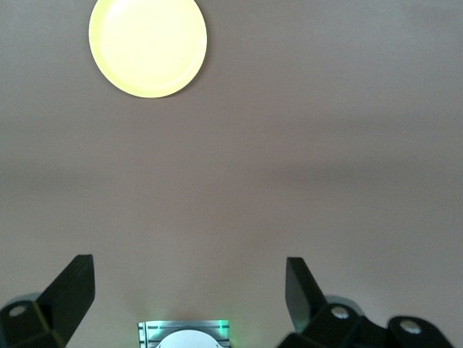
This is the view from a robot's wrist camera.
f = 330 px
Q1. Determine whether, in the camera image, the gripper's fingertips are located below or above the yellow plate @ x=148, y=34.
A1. below

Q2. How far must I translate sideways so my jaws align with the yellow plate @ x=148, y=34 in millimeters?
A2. 93 millimeters to the left

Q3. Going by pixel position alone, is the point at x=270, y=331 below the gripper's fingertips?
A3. yes

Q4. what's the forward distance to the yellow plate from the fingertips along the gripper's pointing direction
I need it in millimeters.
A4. around 386 millimeters

